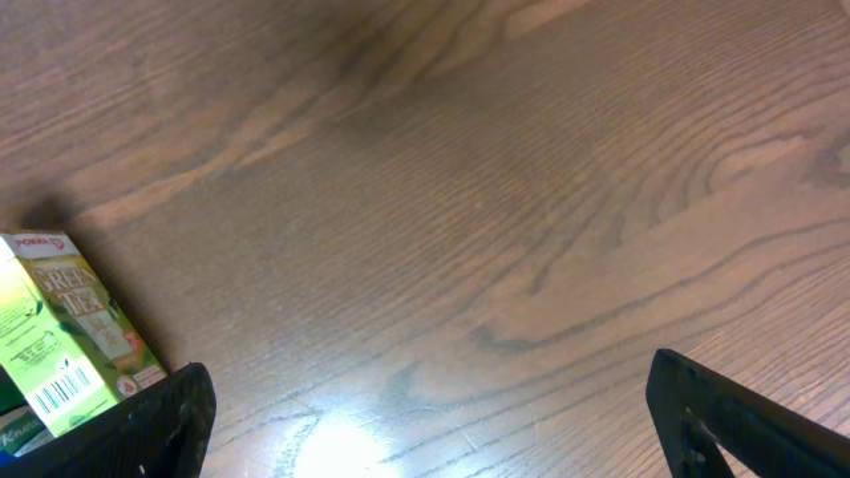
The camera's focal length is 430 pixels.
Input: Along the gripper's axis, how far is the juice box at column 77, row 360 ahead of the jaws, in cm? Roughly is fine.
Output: Roughly 11 cm
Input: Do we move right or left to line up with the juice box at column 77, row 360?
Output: Left
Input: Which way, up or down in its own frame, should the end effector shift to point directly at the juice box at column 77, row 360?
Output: Down
